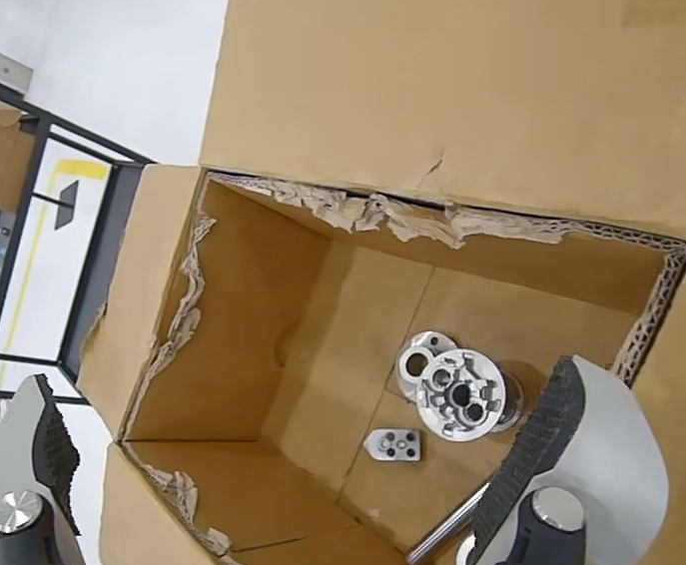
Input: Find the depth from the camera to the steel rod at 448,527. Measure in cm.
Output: Roughly 33.6 cm.
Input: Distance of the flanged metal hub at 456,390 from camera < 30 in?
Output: yes
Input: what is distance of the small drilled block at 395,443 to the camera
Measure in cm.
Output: The camera is 38.2 cm from the small drilled block at 395,443.
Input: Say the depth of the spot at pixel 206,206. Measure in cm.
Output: It's roughly 37.6 cm from the lens.
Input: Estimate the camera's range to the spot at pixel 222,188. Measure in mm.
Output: Roughly 379 mm.
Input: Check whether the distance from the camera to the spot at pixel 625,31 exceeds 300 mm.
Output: no
